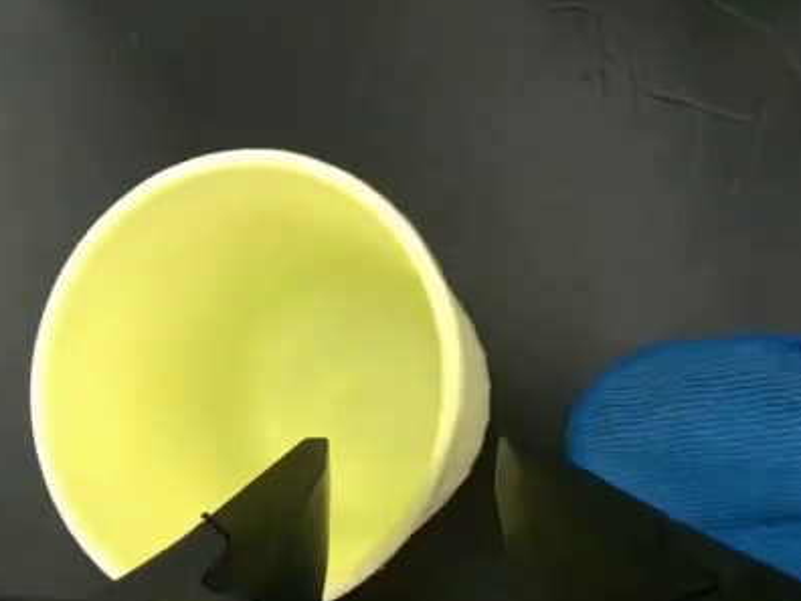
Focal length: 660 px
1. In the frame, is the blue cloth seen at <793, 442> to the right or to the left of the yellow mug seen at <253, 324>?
right
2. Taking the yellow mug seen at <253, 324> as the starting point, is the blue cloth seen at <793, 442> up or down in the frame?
down
